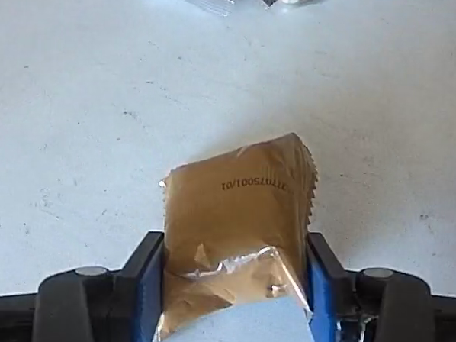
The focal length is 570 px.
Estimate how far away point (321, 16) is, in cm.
26.4
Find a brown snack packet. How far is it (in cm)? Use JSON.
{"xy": [238, 211], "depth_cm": 13.7}
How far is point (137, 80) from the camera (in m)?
0.229
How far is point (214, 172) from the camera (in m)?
0.147
